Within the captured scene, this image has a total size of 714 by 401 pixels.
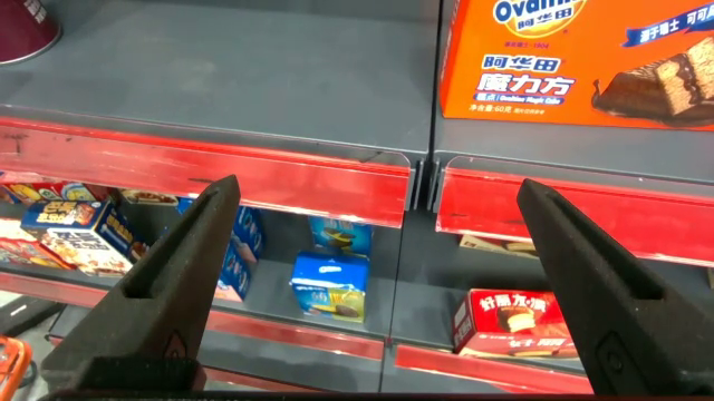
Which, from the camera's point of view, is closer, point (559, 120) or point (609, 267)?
point (609, 267)

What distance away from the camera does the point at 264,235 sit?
658mm

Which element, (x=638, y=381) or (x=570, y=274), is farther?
(x=570, y=274)

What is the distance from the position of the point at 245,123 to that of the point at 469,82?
13.8 cm

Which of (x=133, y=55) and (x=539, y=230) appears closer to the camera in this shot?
(x=539, y=230)

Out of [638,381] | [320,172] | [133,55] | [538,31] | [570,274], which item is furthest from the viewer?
[133,55]

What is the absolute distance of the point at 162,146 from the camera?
8.95 inches

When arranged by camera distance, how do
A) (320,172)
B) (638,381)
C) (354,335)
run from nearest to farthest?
1. (638,381)
2. (320,172)
3. (354,335)

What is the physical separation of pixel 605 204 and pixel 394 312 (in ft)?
1.450

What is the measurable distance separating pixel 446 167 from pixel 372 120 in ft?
0.185

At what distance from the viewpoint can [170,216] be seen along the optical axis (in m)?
0.658

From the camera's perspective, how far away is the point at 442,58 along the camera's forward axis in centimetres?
26.8

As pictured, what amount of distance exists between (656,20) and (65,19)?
0.414 m

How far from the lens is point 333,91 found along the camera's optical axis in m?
0.247

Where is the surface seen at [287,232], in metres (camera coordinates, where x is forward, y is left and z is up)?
(0.659, 0.120, -0.059)

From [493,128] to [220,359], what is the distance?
0.610 m

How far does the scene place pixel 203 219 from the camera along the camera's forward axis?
0.315 feet

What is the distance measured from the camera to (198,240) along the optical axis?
89mm

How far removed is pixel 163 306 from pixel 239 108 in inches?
7.49

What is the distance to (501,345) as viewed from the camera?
504 mm

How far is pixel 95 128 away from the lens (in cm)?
23.5

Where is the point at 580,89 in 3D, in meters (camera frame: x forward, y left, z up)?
(0.203, -0.127, 0.062)

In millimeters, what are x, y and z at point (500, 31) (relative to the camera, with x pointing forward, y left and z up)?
(182, -73, 84)
